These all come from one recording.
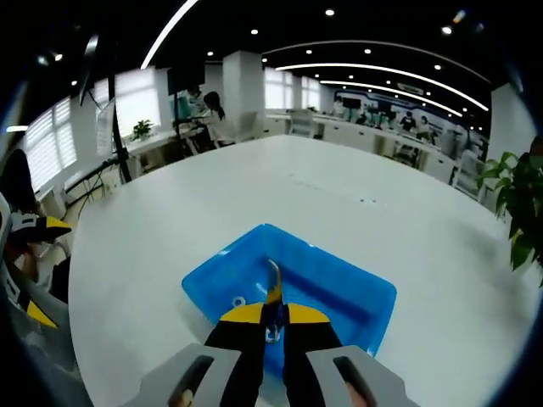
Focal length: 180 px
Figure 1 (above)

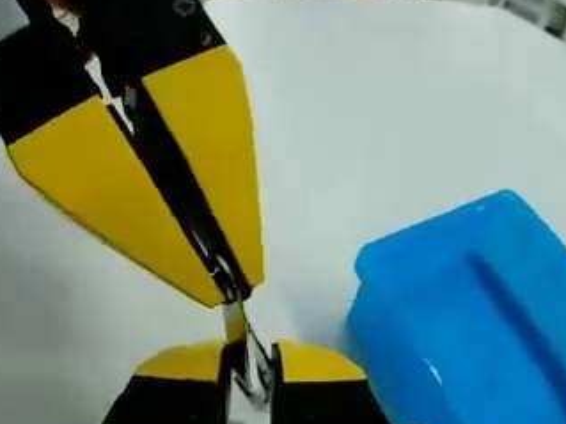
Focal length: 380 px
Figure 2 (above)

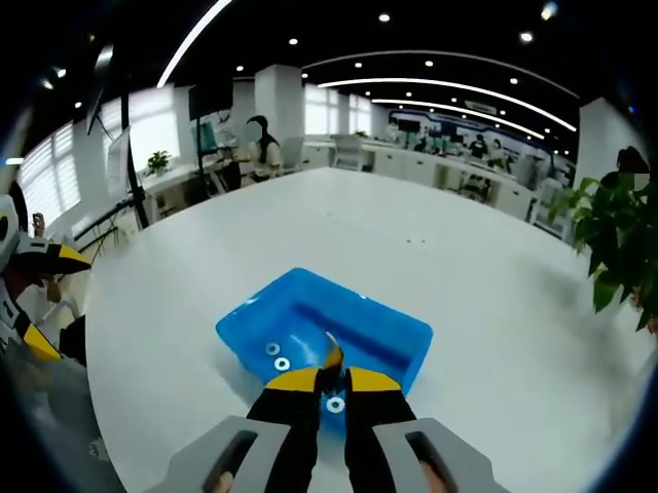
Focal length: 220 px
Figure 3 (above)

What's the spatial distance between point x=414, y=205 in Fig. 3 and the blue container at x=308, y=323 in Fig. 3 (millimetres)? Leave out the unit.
513

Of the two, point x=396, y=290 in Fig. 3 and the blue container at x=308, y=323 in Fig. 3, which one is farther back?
point x=396, y=290 in Fig. 3

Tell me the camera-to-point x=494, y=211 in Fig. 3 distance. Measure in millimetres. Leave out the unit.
662

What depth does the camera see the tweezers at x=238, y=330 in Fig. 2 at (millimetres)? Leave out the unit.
96

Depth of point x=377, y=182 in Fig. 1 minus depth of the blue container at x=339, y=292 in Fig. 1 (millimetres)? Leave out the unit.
284

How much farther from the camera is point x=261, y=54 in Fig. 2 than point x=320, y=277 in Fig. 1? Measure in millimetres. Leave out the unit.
244

